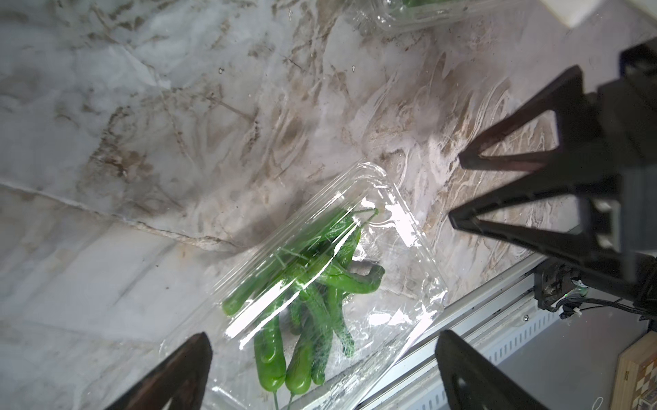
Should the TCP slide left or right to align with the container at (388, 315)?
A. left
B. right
B
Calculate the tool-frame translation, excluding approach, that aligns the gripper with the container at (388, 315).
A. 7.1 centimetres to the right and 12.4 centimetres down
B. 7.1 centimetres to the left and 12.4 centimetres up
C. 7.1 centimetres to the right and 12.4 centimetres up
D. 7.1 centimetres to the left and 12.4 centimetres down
A
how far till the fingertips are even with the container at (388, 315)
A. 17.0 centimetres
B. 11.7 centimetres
B
